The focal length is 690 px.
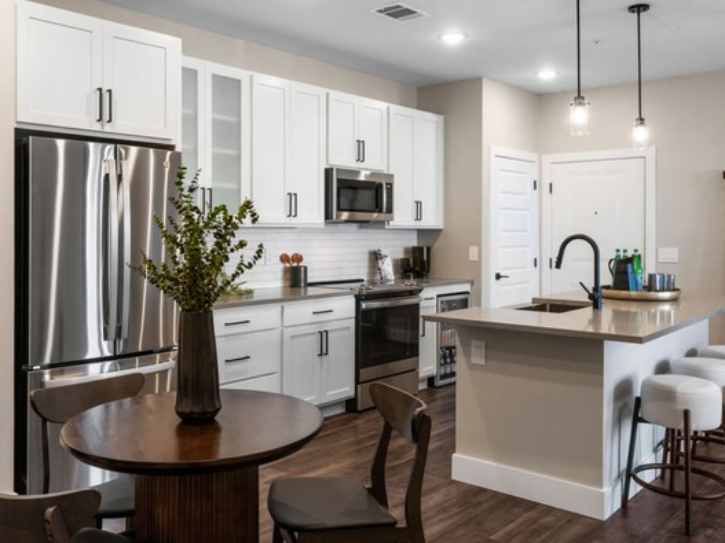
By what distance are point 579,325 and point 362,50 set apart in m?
3.10

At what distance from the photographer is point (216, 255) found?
1948mm

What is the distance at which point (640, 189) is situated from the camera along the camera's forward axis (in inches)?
256

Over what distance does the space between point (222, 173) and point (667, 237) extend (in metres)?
4.14

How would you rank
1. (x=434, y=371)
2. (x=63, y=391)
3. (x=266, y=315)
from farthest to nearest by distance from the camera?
(x=434, y=371) → (x=266, y=315) → (x=63, y=391)

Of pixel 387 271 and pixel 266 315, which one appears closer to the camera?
pixel 266 315

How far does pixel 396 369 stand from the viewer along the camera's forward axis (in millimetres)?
5427

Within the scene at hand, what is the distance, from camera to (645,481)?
3.68 meters

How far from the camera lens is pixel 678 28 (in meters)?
4.88

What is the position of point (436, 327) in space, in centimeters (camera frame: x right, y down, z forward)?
(64, 48, 596)

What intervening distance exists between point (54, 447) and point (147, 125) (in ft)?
5.72

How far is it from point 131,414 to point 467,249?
4627mm

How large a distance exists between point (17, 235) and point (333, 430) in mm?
2385

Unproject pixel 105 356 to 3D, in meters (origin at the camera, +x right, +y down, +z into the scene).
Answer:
(-1.29, 0.43, 3.46)

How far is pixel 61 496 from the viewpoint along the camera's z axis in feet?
4.99

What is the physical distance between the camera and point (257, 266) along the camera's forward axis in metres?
5.27

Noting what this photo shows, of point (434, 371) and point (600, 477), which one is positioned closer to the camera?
point (600, 477)

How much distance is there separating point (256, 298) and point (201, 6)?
189 centimetres

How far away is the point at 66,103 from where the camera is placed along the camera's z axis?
3453 millimetres

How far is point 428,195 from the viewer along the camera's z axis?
6380 mm

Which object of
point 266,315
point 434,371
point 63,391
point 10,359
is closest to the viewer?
point 63,391

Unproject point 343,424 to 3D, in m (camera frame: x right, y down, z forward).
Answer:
(-0.14, 1.07, 4.86)
